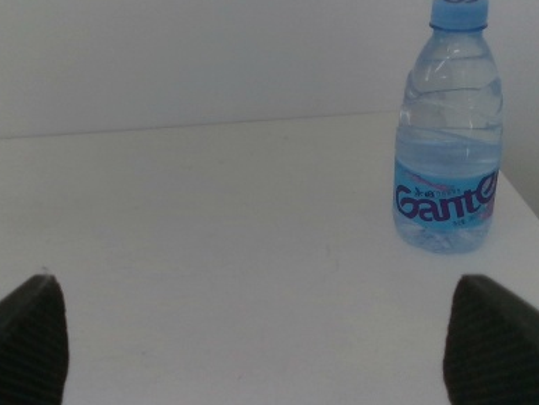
Query: What lateral correction lines the TCP up with the bottle at pixel <448, 163>, in centimeters?
Result: 12.9 right
Query: Estimate how far from the lens the bottle at pixel <448, 163> is. [centimeters]
Result: 37.9
